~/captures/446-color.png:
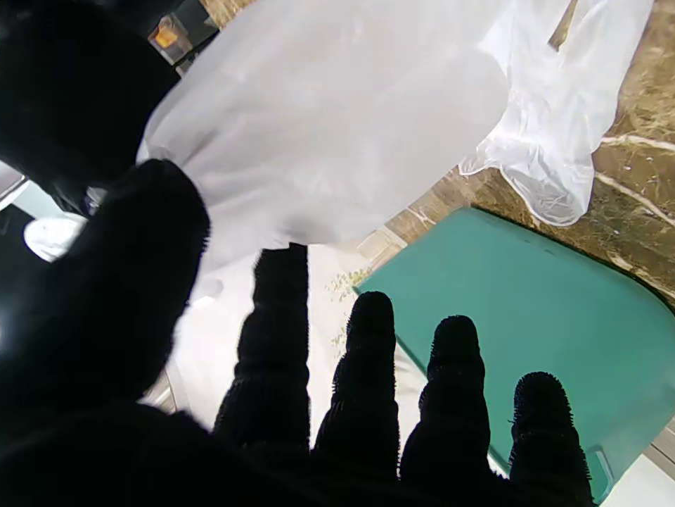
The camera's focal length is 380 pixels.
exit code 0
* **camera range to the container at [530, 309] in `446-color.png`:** 26.5 cm
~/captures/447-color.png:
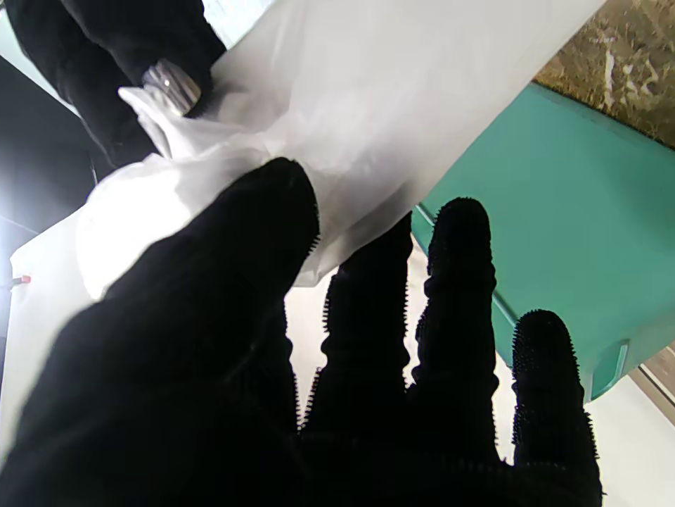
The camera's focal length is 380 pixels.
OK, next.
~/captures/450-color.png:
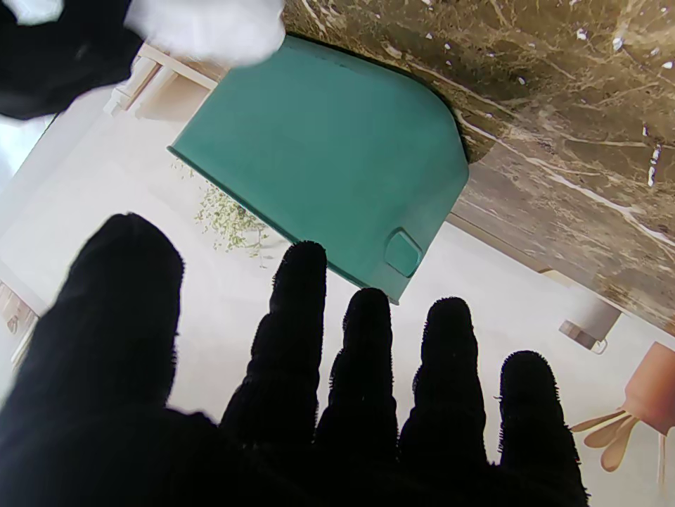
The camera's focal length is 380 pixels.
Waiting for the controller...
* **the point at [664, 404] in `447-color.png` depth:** 46.9 cm
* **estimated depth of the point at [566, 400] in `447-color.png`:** 10.5 cm
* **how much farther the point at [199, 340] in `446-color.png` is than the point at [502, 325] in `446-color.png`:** 74.8 cm
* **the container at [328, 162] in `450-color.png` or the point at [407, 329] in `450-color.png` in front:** the container at [328, 162] in `450-color.png`
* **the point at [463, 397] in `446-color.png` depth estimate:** 10.5 cm
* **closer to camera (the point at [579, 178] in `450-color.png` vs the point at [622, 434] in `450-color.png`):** the point at [579, 178] in `450-color.png`
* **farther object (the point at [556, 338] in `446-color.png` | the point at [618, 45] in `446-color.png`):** the point at [556, 338] in `446-color.png`
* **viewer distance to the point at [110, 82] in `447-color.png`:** 13.9 cm
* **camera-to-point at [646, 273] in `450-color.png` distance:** 33.9 cm
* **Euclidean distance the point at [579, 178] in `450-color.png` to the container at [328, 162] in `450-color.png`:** 17.6 cm
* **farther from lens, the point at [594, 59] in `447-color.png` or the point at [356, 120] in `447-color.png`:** the point at [594, 59] in `447-color.png`
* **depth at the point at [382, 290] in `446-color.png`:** 35.4 cm
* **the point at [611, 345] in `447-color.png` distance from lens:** 21.7 cm
